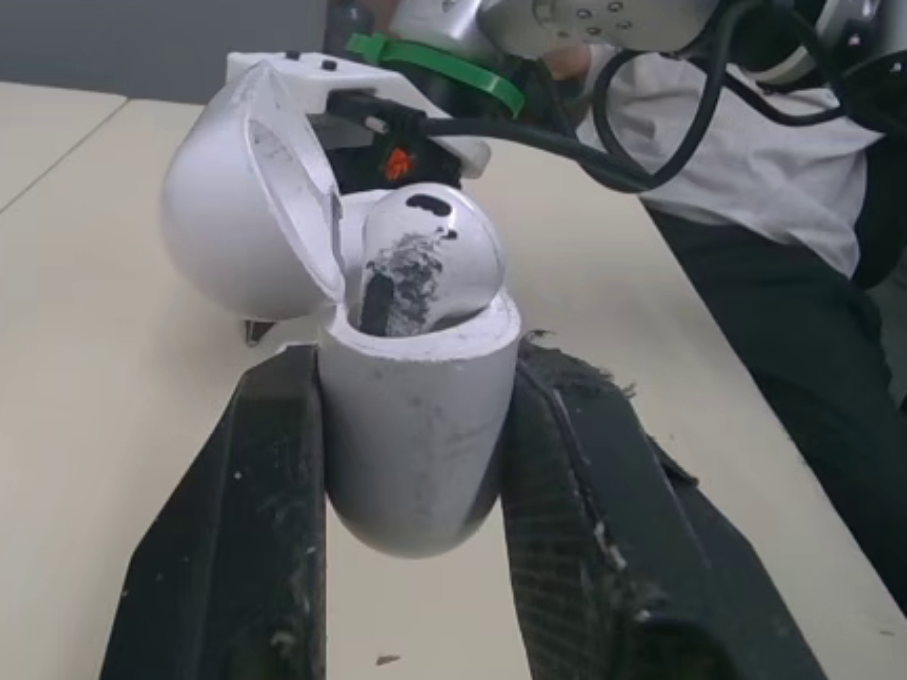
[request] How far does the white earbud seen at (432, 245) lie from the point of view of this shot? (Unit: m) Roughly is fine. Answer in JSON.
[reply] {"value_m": 0.08}
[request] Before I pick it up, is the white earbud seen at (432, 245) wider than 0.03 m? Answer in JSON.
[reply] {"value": false}
